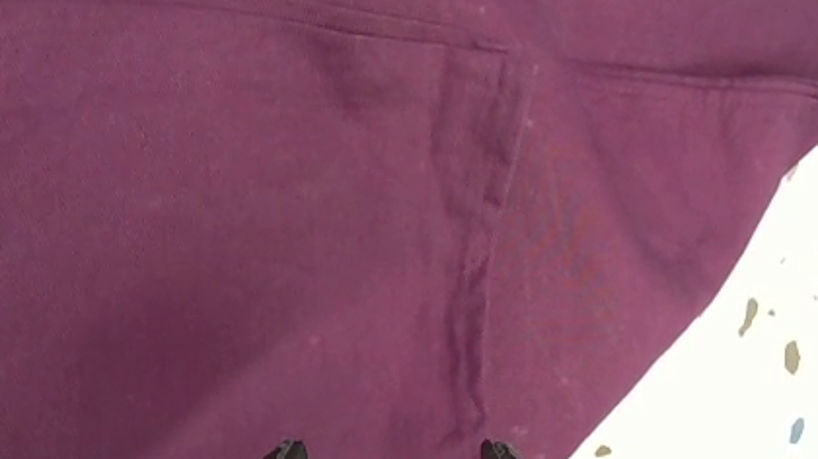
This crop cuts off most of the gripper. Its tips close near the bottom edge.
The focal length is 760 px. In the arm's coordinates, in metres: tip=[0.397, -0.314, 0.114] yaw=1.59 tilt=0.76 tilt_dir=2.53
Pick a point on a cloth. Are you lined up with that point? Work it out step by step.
Cloth: at (361, 154)
Spot straight below the gripper: (302, 378)
Gap right in the picture: about 0.017 m
Gap up in the picture: about 0.055 m
Picture right, in the arm's axes = (cos(yaw), sin(yaw)) = (cos(1.59), sin(1.59)) = (-0.019, 1.000)
Picture up, in the arm's axes = (-sin(yaw), cos(yaw)) = (-1.000, -0.019)
Move = gap right * picture right + gap up * picture up = 0.017 * (-0.019, 1.000) + 0.055 * (-1.000, -0.019) = (-0.055, 0.016) m
Target = tip + move = (0.397, -0.314) + (-0.055, 0.016) = (0.342, -0.298) m
Length of the move = sqrt((-0.055)^2 + 0.016^2) = 0.057 m
Lined up (within 0.02 m)? 0.057 >= 0.02, so no
